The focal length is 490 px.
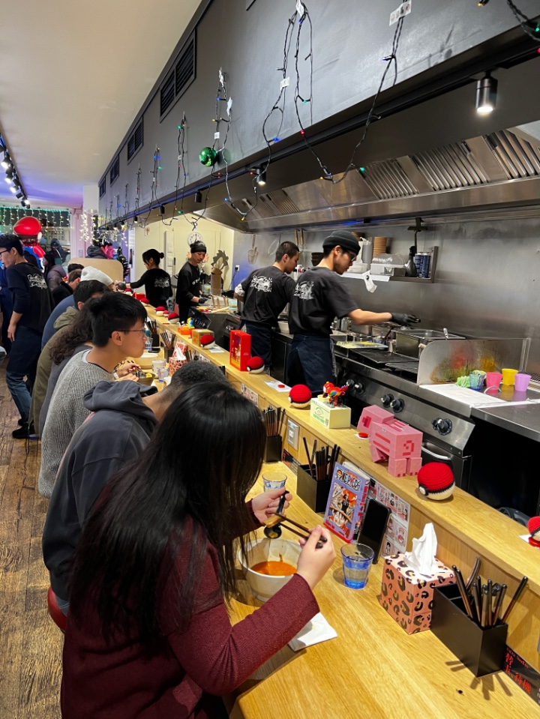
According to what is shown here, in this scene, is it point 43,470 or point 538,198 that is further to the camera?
point 538,198

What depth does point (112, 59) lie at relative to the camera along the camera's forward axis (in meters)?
5.08

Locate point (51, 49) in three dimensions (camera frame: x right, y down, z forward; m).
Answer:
(-2.15, -3.05, 4.85)

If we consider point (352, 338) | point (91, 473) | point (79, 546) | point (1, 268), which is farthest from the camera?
point (1, 268)

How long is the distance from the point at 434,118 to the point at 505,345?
158cm

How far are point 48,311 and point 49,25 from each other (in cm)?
255

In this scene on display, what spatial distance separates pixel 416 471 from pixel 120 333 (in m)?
1.30

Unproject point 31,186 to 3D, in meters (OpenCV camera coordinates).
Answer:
(-6.81, -4.95, 14.10)

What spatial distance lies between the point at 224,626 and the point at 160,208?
6.50 meters

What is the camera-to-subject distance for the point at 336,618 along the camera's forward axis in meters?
1.32

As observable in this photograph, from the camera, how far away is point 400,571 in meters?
1.30

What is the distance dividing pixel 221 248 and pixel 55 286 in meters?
2.95

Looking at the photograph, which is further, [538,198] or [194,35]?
[194,35]

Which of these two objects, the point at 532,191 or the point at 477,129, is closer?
the point at 477,129

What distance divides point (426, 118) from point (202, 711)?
2.26 meters

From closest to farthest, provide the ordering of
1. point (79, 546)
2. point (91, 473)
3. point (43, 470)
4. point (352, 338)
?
point (79, 546) → point (91, 473) → point (43, 470) → point (352, 338)

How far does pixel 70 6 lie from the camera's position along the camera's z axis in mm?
3961

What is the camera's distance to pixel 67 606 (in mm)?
1574

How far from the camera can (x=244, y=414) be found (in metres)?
1.03

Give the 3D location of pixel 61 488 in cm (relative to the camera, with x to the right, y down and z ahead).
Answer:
(-64, 40, 151)

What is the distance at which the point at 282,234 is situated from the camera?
20.4 feet

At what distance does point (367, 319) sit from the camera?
11.1ft

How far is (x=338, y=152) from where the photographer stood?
9.18 feet
